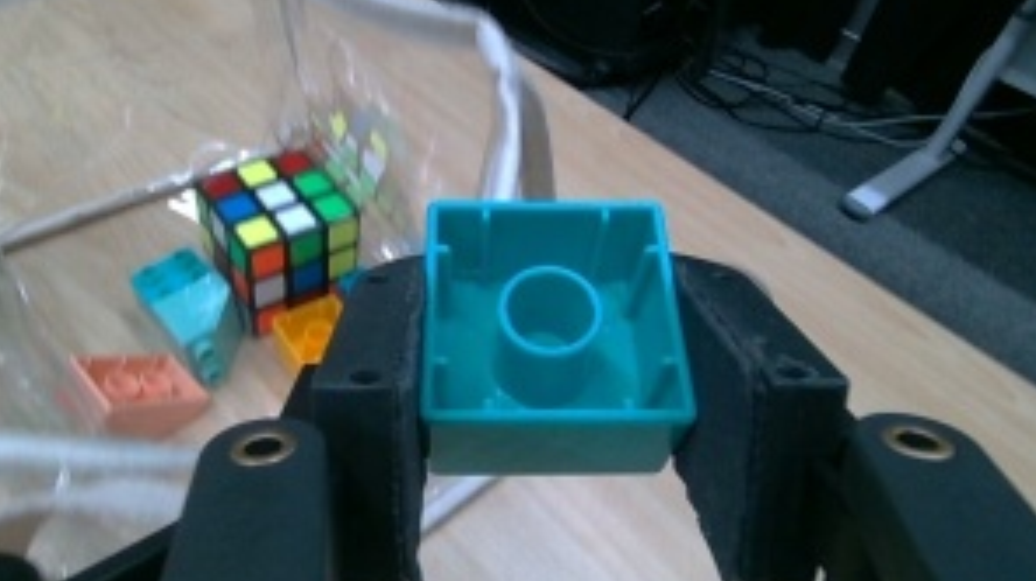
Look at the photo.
How wide do my fingers need to spread to hold the teal building block at column 180, row 288?
=> 3.0 centimeters
